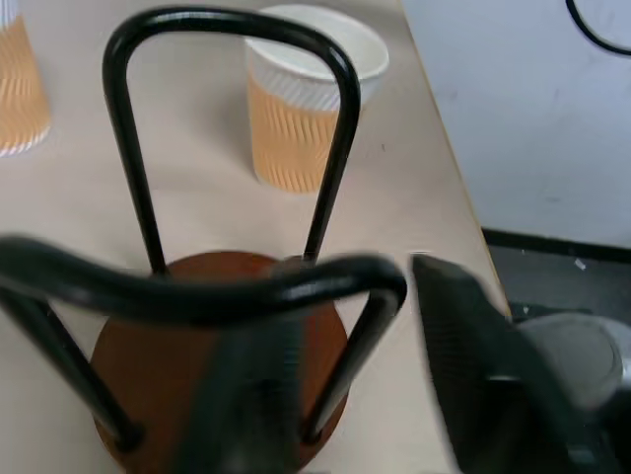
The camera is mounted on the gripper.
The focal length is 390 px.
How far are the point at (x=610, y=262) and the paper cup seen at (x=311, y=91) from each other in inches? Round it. approximately 50 inches
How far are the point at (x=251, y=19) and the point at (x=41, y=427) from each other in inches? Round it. approximately 6 inches
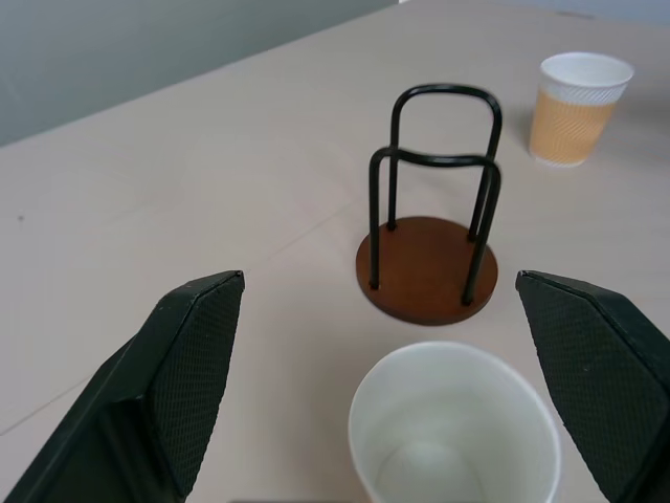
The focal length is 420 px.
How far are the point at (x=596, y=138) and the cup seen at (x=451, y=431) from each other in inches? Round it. approximately 13 inches
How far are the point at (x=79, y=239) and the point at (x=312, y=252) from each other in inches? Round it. approximately 9 inches
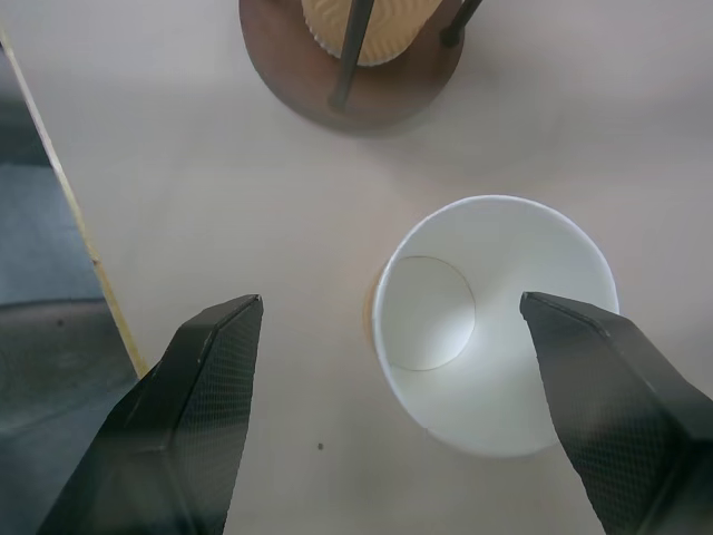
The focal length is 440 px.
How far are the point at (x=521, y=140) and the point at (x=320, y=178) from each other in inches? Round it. approximately 4 inches
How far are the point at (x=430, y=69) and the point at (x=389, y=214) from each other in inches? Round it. approximately 3 inches
